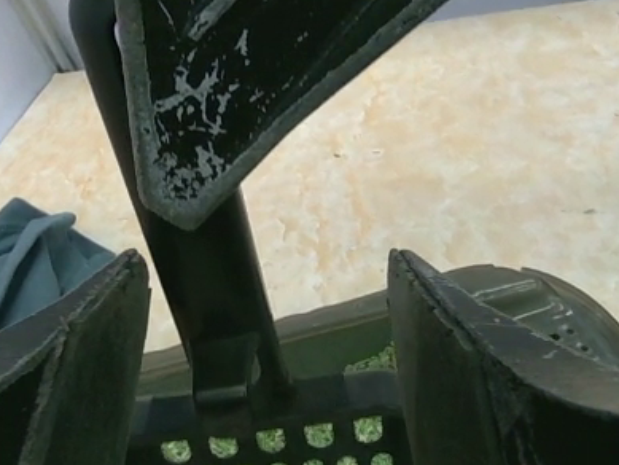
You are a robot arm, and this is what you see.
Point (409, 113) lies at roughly 55.5 centimetres from the camera.
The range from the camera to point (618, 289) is 39.0 centimetres.
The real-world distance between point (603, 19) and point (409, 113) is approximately 20.5 centimetres.
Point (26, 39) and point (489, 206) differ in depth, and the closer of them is point (489, 206).
